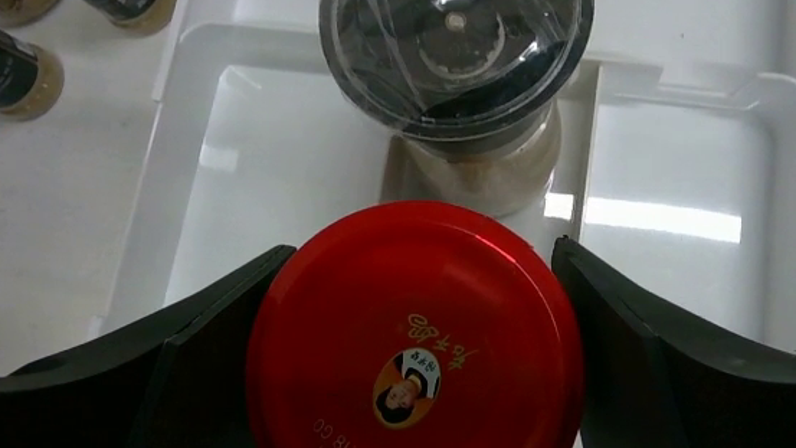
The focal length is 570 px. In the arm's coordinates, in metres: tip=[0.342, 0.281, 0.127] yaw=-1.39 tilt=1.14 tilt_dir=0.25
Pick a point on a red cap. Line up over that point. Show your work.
Red cap: at (415, 357)
Where the gripper would land: (425, 255)
Error right in the image ≈ 0.006 m
Error up in the image ≈ -0.024 m
Image right, in the arm's axes = (cos(yaw), sin(yaw)) = (cos(-1.39), sin(-1.39)) = (0.180, -0.984)
Image up, in the arm's axes = (-sin(yaw), cos(yaw)) = (0.984, 0.180)
Move = error right × image right + error up × image up = 0.006 × (0.180, -0.984) + (-0.024) × (0.984, 0.180) = (-0.023, -0.010) m
Target = tip + move = (0.342, 0.281) + (-0.023, -0.010) = (0.319, 0.271) m
Distance to move = √((-0.023)² + (-0.010)²) = 0.025 m
Lined up to begin with (within 0.02 m)? 0.025 ≥ 0.02, so no
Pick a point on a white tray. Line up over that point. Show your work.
White tray: at (695, 105)
Where the gripper would land: (425, 255)
Error right in the image ≈ 0.101 m
Error up in the image ≈ 0.074 m
Image right, in the arm's axes = (cos(yaw), sin(yaw)) = (cos(-1.39), sin(-1.39)) = (0.180, -0.984)
Image up, in the arm's axes = (-sin(yaw), cos(yaw)) = (0.984, 0.180)
Move = error right × image right + error up × image up = 0.101 × (0.180, -0.984) + 0.074 × (0.984, 0.180) = (0.091, -0.086) m
Target = tip + move = (0.342, 0.281) + (0.091, -0.086) = (0.433, 0.195) m
Distance to move = √(0.091² + (-0.086)²) = 0.125 m
Lined up to begin with (within 0.02 m)? 0.125 ≥ 0.02, so no
